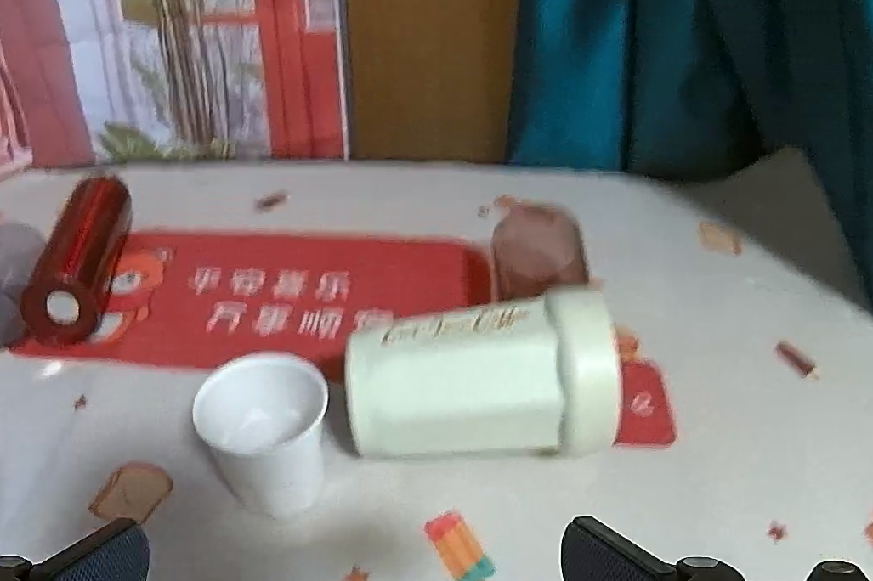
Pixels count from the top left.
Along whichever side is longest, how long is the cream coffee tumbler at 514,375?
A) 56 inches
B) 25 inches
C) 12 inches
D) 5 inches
D) 5 inches
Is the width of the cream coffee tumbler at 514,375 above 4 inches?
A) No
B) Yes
A) No
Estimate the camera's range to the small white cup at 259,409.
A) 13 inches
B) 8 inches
A) 13 inches
